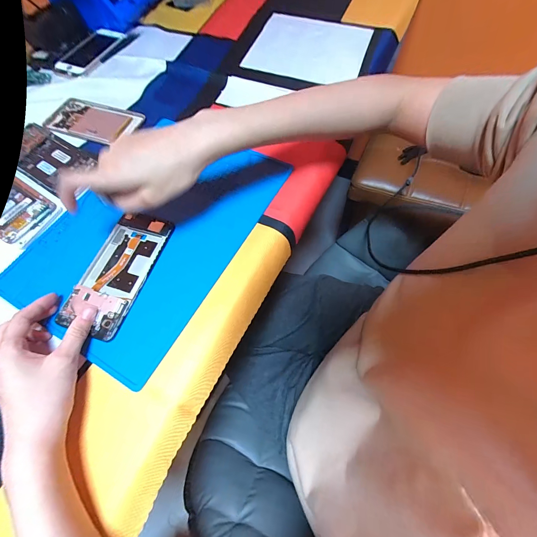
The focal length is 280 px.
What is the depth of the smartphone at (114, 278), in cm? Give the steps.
Edges: (160, 219), (92, 337)
Actual size parallel to the image plane: about 15.5 cm
Size in the image = sqrt((160 - 92)^2 + (337 - 219)^2) = 136 px
Distance from the camera = focal length * actual size / size in the image = 280 * 15.5 / 136 = 31.9 cm
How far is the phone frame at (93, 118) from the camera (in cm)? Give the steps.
Edges: (42, 125), (144, 116)
Actual size parallel to the image plane: about 16.1 cm
Size in the image = sqrt((144 - 42)^2 + (125 - 116)^2) = 102 px
Distance from the camera = focal length * actual size / size in the image = 280 * 16.1 / 102 = 44.2 cm
